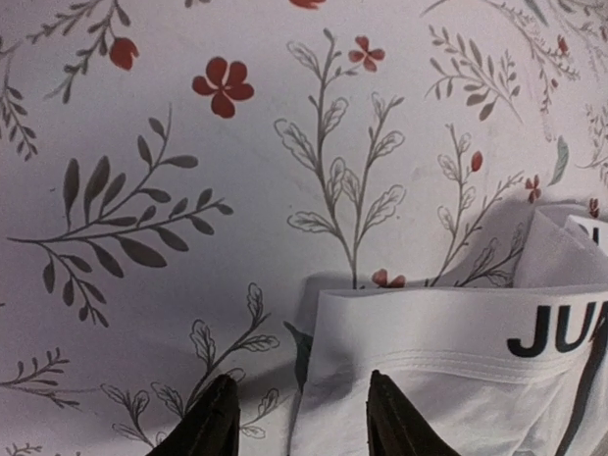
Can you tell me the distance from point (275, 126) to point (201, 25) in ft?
0.122

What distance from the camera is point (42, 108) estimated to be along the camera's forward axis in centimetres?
7.0

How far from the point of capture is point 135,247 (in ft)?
0.274

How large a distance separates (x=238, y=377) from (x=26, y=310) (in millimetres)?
70

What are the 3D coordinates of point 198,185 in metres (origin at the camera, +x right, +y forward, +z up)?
(-0.028, 0.086, 0.011)

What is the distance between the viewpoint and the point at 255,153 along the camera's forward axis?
0.293ft

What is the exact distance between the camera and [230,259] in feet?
0.299

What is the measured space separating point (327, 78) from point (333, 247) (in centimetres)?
5.0

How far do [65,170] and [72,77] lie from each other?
2.7 centimetres

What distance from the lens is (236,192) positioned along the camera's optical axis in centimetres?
8.9

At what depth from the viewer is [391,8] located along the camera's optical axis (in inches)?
3.73

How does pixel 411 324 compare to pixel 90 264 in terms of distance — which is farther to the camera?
pixel 411 324

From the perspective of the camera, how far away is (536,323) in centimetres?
8.8

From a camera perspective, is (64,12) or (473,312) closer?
(64,12)

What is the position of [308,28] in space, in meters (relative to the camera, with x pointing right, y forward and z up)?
(0.001, 0.088, 0.060)

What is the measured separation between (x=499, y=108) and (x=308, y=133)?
82mm

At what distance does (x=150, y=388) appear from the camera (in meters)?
0.088

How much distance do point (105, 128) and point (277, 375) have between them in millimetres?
89

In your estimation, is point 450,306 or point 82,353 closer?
point 82,353

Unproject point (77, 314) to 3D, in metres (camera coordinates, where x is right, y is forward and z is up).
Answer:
(-0.066, 0.080, -0.026)

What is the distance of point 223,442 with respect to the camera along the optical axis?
0.079 meters
